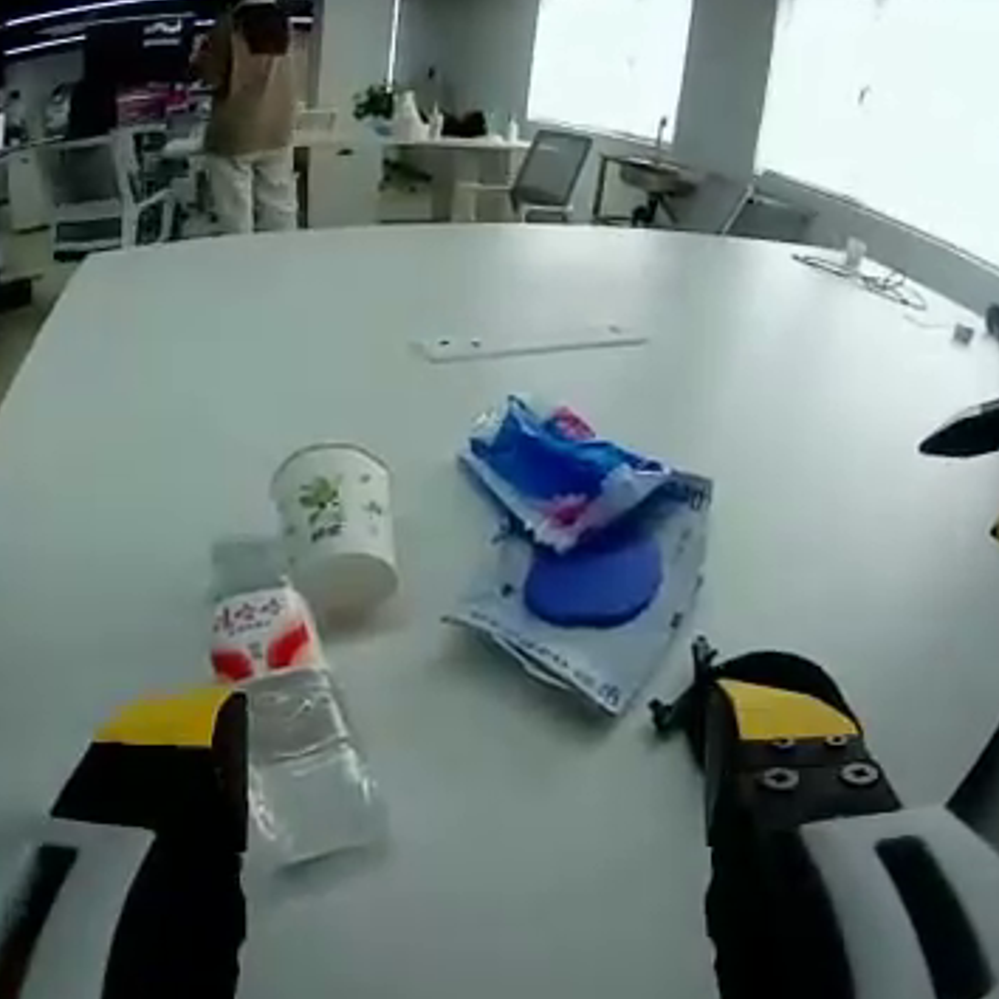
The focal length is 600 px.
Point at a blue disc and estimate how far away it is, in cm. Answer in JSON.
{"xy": [602, 582], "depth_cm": 33.9}
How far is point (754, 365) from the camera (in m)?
0.687
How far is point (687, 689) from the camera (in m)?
0.275
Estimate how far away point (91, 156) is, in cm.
205.2
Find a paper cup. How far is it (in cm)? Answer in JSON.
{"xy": [331, 489], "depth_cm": 31.2}
